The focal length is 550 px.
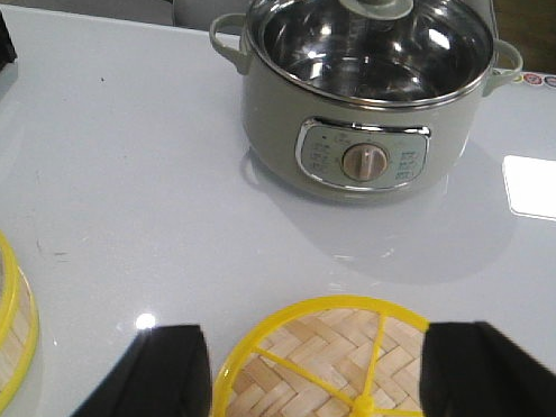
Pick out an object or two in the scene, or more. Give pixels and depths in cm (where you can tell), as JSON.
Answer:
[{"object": "grey-green electric pot", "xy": [366, 84]}, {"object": "woven bamboo lid", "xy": [327, 410], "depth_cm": 39.4}]

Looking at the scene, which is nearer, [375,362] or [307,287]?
[375,362]

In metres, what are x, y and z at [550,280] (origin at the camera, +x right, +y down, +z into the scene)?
(0.264, 0.070, 0.528)

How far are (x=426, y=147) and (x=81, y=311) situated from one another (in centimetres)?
33.3

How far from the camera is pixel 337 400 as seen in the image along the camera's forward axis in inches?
15.70

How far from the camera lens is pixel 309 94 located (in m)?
0.47

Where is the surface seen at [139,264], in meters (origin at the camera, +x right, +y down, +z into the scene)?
(-0.127, 0.052, 0.515)

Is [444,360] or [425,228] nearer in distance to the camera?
[444,360]

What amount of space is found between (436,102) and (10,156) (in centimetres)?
43.5

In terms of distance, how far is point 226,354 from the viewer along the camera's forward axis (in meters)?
0.46

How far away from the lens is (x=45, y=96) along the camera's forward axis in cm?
66.5

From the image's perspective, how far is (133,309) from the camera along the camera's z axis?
483 millimetres

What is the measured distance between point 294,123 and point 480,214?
0.23 metres

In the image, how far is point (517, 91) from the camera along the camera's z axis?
0.73 meters

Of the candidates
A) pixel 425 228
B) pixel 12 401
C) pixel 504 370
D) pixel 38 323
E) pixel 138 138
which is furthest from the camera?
pixel 138 138

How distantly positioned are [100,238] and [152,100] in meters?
0.21

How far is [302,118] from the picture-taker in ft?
1.61

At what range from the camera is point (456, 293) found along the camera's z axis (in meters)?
0.51
